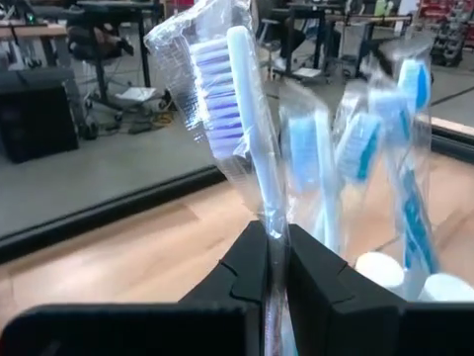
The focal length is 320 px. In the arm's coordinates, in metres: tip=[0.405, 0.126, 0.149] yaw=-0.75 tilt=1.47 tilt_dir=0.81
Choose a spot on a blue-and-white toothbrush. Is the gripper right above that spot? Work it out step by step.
Blue-and-white toothbrush: pixel (233, 110)
Going straight down, the gripper lands at: (273, 236)
Gap right in the picture ≈ -0.018 m
Gap up in the picture ≈ 0.006 m
Picture right, in the arm's axes = (cos(yaw), sin(yaw)) = (cos(-0.75), sin(-0.75)) = (0.732, -0.682)
Picture up, in the arm's axes = (-sin(yaw), cos(yaw)) = (0.682, 0.732)
Move = gap right × picture right + gap up × picture up = -0.018 × (0.732, -0.682) + 0.006 × (0.682, 0.732) = (-0.009, 0.017) m
Target = tip + move = (0.405, 0.126) + (-0.009, 0.017) = (0.396, 0.143) m
Length of the move = √((-0.009)² + 0.017²) = 0.019 m
Lined up (within 0.02 m)? 0.019 < 0.02, so yes
